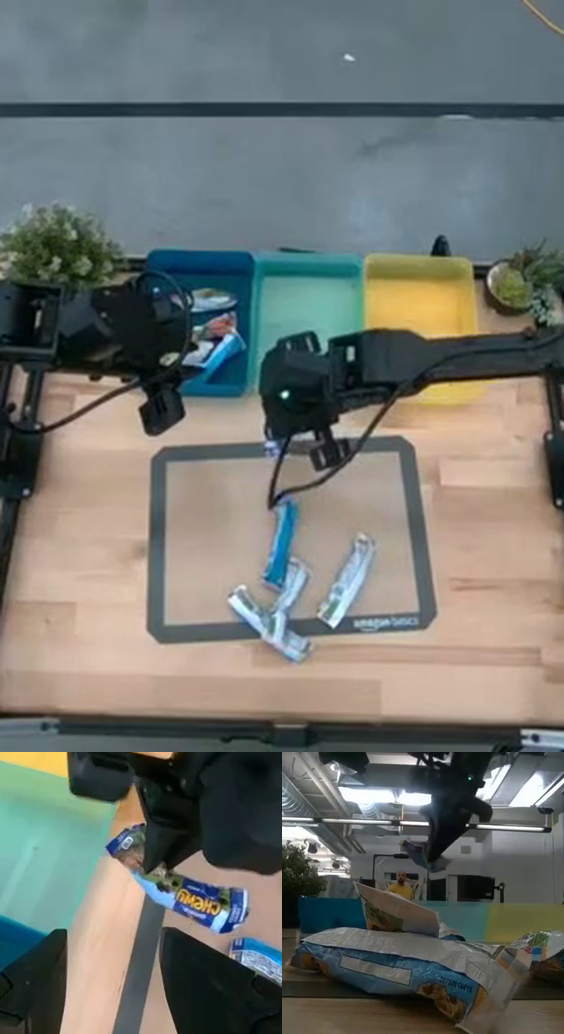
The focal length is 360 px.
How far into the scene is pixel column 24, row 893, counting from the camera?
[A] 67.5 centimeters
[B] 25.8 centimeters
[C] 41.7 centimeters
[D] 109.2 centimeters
C
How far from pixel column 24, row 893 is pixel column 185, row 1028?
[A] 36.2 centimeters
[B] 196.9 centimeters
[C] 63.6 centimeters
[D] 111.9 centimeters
A
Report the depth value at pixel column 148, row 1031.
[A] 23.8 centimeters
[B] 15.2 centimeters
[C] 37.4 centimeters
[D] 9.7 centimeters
C
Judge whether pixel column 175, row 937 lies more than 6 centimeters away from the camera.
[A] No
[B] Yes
B
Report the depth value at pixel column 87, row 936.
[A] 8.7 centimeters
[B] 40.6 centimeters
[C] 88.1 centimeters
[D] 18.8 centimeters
B
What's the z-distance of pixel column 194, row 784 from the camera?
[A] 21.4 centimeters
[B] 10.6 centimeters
A
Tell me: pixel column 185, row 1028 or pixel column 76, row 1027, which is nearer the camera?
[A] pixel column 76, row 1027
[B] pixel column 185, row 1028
B
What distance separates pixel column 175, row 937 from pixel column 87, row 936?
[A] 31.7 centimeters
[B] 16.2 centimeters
A
